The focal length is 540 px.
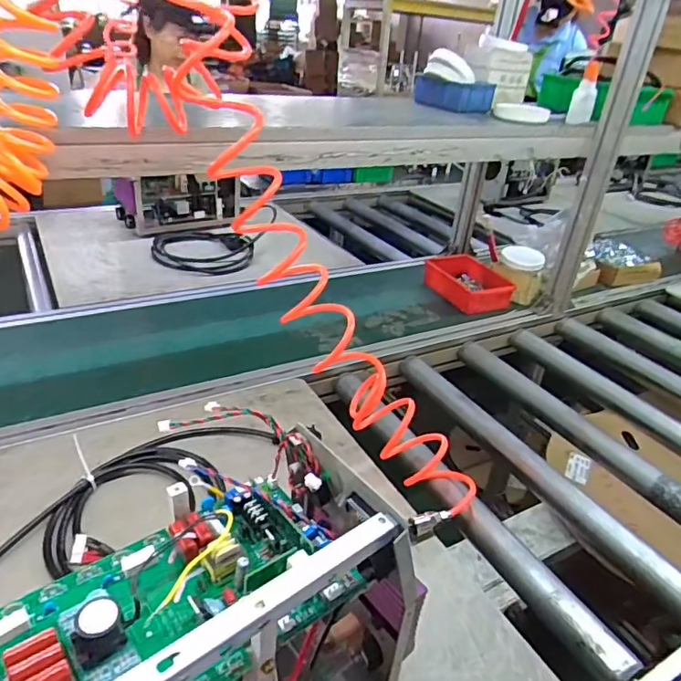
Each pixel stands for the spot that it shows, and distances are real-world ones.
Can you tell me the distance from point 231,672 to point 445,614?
12.47 inches

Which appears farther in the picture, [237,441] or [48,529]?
[237,441]

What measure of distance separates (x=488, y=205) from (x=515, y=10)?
0.832 metres

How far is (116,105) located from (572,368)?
94.2 cm

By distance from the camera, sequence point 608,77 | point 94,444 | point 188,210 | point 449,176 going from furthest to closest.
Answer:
point 449,176 → point 188,210 → point 608,77 → point 94,444

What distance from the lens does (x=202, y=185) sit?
1511mm

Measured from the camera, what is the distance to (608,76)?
1.043 metres

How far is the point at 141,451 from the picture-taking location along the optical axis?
0.745 m

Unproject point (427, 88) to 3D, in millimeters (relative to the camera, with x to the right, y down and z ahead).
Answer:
(176, -510, 1085)

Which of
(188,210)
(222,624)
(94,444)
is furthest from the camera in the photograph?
(188,210)

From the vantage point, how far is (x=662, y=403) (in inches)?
42.62

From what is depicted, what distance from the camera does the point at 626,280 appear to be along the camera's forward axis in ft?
4.608

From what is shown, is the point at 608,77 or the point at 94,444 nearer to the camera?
the point at 94,444

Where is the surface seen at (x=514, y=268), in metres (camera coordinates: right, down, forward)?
(0.415, -0.171, 1.281)

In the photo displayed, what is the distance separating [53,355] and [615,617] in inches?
54.99

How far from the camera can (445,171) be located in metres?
2.438

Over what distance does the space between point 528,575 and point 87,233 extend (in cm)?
131.7

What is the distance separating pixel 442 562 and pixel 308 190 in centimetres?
174.2

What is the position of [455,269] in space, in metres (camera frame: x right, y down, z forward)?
(0.294, -0.181, 1.377)

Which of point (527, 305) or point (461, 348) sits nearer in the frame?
point (461, 348)

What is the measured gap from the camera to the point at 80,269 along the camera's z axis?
4.068ft

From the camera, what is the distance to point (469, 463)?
5.706 ft

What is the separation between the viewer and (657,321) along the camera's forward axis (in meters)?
1.267
